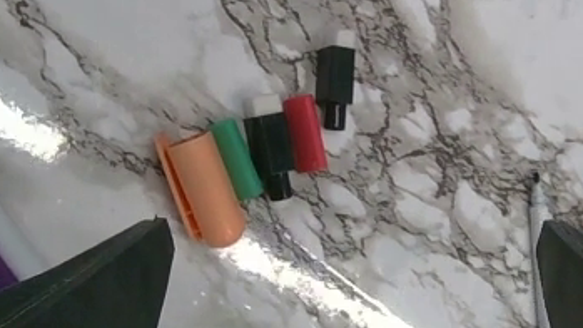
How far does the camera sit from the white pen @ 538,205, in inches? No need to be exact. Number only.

13

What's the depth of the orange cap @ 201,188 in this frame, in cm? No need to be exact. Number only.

22

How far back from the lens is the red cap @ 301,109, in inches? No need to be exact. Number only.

10

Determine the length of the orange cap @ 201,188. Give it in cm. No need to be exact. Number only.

4

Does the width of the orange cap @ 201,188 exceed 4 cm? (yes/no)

No

